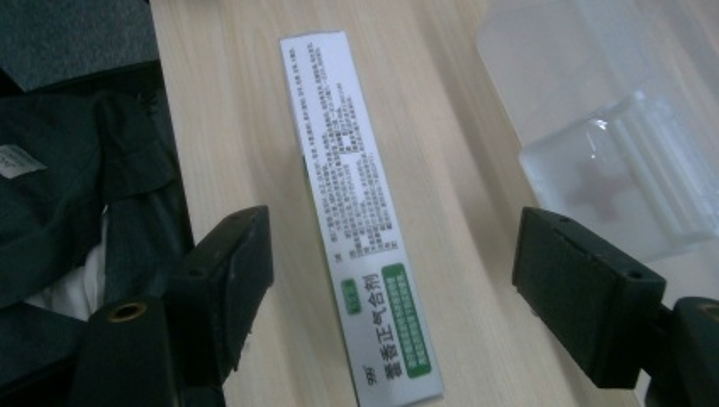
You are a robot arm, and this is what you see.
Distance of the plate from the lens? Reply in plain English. I can't answer that: there isn't a plate in the photo.
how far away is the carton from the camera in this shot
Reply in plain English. That's 128 mm.
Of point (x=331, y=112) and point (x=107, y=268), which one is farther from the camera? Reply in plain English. point (x=107, y=268)
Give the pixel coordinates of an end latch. I'd need a view that shows the end latch, and this one doesn't.
